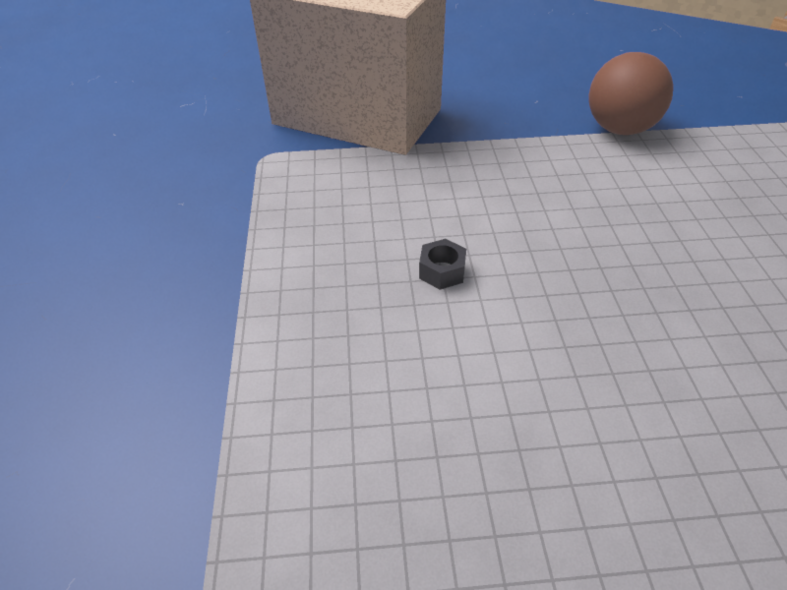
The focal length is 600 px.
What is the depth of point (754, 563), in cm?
17.6
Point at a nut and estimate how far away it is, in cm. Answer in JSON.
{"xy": [442, 255], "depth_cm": 26.4}
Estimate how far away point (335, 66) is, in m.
0.305
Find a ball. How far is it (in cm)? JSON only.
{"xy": [631, 93], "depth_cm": 30.7}
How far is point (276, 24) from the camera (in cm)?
30.3
